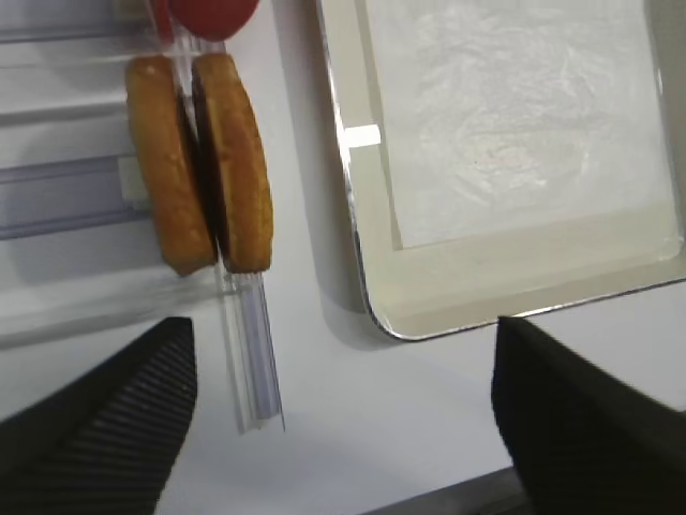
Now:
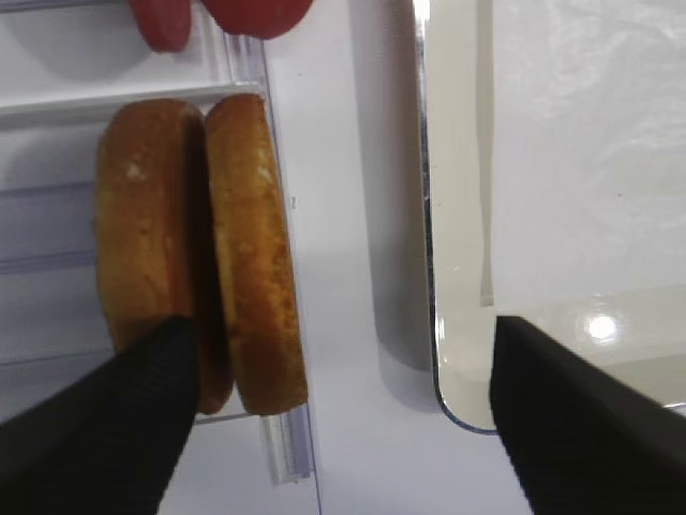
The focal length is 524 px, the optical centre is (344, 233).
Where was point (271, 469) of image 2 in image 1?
[236, 417]
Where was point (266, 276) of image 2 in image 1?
[240, 121]
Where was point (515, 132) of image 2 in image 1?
[399, 120]
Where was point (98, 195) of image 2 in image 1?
[128, 83]
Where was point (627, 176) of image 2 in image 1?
[480, 150]
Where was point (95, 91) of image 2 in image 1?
[96, 94]
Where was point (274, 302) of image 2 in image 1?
[247, 135]
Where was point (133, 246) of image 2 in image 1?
[154, 106]
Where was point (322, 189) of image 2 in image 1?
[266, 164]
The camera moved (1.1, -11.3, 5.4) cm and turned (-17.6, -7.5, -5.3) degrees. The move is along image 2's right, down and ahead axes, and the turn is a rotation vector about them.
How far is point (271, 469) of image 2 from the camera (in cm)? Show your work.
In image 1: (236, 417)
Lens distortion: small
With the camera's turn undone = (236, 417) rotated by (17.6, 7.5, 5.3) degrees = (302, 240)
Parallax in y = 240 - 469 = -229 px
Pixels from centre = 240 - 233 = 7 px
Depth = (focal length * move down - pixels from centre * move ahead) / parallax = (524 * (-11.3) - 7 * 5.4) / (-229) = (-5921.2 - 37.8) / (-229) = -5959 / (-229) = 26.0 cm
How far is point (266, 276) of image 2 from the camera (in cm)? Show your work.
In image 1: (240, 121)
Lens distortion: small
With the camera's turn undone = (240, 121) rotated by (17.6, 7.5, 5.3) degrees = (322, -69)
Parallax in y = -69 - 276 = -345 px
Pixels from centre = -69 - 233 = -302 px
Depth = (focal length * move down - pixels from centre * move ahead) / parallax = (524 * (-11.3) - (-302) * 5.4) / (-345) = (-5921.2 - (-1630.8)) / (-345) = -4290.4 / (-345) = 12.4 cm
